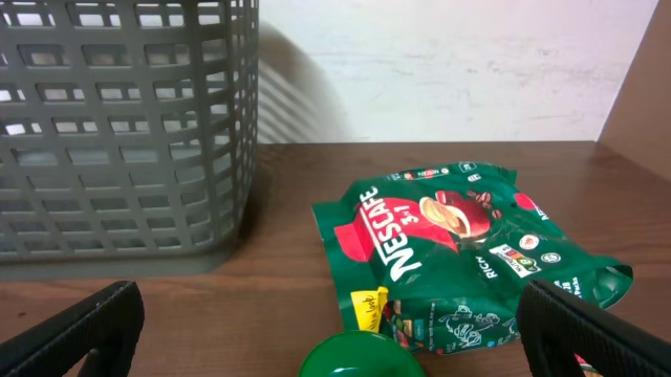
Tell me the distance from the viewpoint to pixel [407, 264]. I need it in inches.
10.5 in

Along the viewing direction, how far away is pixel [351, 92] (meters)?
0.580 m

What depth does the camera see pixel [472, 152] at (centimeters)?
59.6 cm

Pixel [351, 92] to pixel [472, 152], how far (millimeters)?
236 mm

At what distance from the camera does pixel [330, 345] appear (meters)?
0.183 m

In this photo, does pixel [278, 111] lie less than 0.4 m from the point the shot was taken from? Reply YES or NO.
NO

